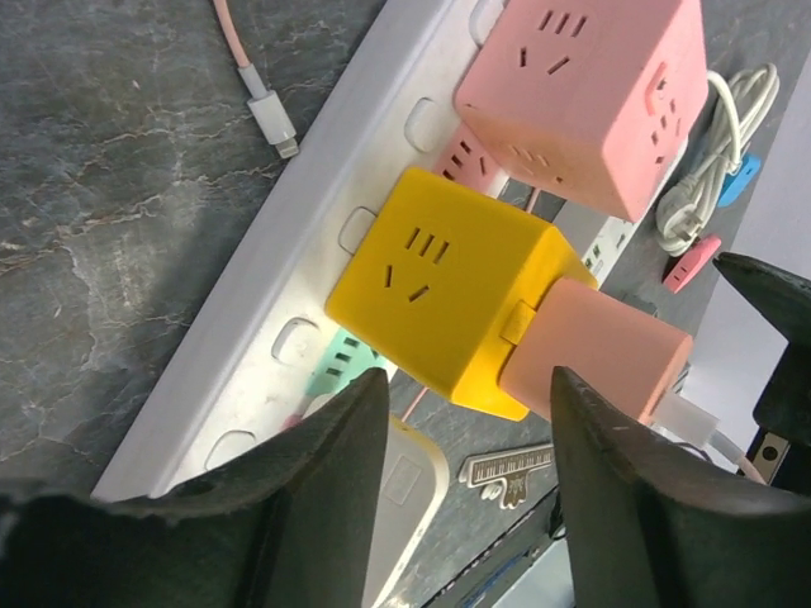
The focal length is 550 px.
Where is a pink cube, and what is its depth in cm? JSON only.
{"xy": [582, 91], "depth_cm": 16.5}
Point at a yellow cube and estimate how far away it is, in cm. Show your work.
Position in the image: (459, 262)
Opposite edges: (416, 377), (508, 204)
Apparent span = sqrt((508 - 416)**2 + (377 - 204)**2) = 196 px
Actual span ~ 5.7 cm
Distance = focal length * actual span / apparent span = 550 * 5.7 / 196 = 16.0 cm
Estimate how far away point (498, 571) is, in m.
0.554
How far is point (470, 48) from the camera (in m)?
0.184
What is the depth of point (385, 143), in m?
0.175
